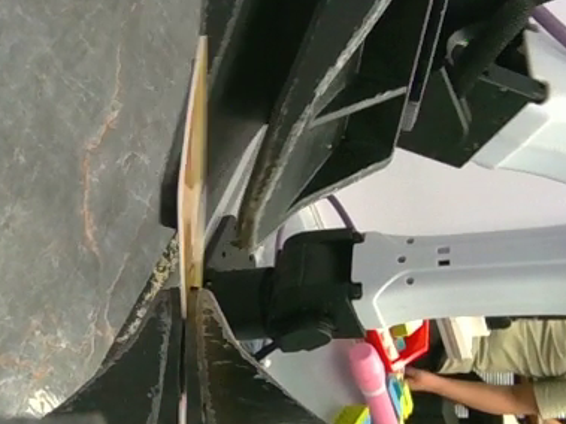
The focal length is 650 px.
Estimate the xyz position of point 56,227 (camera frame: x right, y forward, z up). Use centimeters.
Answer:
(-15.2, 41.9, -1.1)

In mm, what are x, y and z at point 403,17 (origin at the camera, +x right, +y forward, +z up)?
(34, 194, 56)

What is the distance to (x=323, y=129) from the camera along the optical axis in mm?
186

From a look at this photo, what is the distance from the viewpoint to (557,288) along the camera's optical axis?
44.7cm

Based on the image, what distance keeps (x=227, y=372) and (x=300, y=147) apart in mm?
86

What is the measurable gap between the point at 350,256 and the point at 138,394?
0.43m

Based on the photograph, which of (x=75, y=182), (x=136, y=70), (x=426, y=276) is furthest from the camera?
(x=136, y=70)

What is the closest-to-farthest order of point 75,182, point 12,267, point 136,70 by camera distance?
point 12,267 < point 75,182 < point 136,70

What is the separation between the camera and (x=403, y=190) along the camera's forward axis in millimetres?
821

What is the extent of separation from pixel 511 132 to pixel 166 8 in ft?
1.25

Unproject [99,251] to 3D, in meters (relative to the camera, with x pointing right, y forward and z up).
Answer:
(-0.134, 0.457, -0.029)

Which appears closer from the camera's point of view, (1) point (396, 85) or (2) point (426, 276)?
(1) point (396, 85)

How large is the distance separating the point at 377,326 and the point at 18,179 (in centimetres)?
28.1

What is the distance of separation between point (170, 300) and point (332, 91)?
8.1 centimetres

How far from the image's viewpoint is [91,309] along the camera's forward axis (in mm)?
441

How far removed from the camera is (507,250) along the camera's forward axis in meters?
0.47

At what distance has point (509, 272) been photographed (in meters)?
0.46

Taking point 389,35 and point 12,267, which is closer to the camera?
point 389,35

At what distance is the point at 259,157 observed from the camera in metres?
0.16

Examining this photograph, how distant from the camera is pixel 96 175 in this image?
468 mm

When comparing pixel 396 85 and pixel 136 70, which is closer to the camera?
pixel 396 85

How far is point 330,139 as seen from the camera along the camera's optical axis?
0.647 ft

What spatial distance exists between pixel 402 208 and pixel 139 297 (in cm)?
43.6
